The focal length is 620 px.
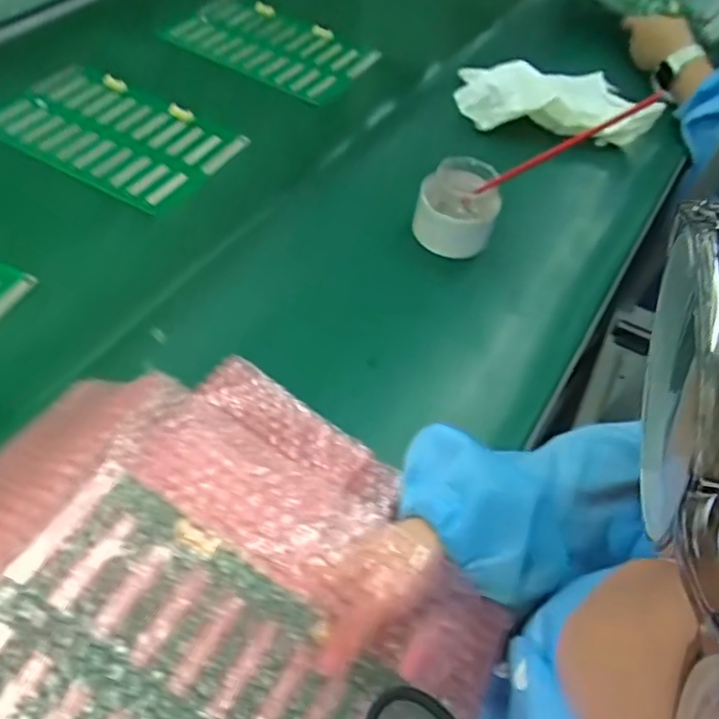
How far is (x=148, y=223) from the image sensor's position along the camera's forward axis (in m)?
0.719

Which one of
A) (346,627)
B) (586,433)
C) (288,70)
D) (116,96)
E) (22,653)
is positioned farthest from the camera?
(288,70)

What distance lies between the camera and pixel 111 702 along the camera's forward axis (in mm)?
324

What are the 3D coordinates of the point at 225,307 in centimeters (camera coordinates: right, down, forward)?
(-16.6, -6.4, 77.4)

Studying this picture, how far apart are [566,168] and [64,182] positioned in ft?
2.058

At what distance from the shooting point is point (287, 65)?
91.9 centimetres

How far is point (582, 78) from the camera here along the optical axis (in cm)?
100.0

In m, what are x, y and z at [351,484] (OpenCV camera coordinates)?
(-0.006, 0.098, 0.489)

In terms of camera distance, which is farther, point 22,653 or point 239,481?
point 239,481

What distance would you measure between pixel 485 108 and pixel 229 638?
0.737 meters

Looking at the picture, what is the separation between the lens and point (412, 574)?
0.364 metres

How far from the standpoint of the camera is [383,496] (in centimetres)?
49.4

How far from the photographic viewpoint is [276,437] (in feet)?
1.649

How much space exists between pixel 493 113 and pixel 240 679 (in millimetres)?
754

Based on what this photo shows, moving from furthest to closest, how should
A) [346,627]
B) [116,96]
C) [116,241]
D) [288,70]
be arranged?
[288,70] → [116,96] → [116,241] → [346,627]

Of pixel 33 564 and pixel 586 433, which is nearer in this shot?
pixel 33 564

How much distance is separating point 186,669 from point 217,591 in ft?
0.147

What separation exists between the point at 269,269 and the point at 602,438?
1.432 feet

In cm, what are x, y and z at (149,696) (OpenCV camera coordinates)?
(-11.2, 17.9, 33.2)

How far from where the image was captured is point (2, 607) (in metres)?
0.322

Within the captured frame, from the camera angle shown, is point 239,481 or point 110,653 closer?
point 110,653

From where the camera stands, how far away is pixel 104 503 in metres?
0.352

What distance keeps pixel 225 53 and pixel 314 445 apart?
69.7 cm
